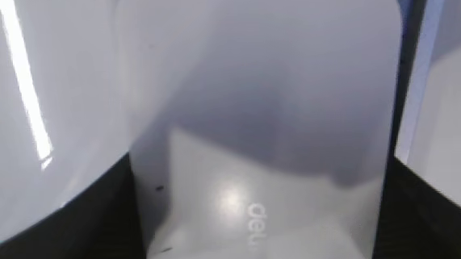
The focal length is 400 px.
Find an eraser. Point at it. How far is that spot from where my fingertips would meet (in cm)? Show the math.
Where the fingertips would meet: pixel (256, 166), depth ~ 12.1 cm
Eraser: pixel (258, 123), depth ~ 9.7 cm
Forward = object depth - fingertip depth = 9.7 - 12.1 = -2.4 cm
Right of the fingertips ~ 0.1 cm
Down from the fingertips ~ -1.6 cm
Total distance = sqrt(forward**2 + right**2 + down**2) = sqrt((-2.4)**2 + 0.1**2 + (-1.6)**2) = 2.9 cm
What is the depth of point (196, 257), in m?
0.109
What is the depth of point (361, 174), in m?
0.100
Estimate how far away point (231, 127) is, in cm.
9.7
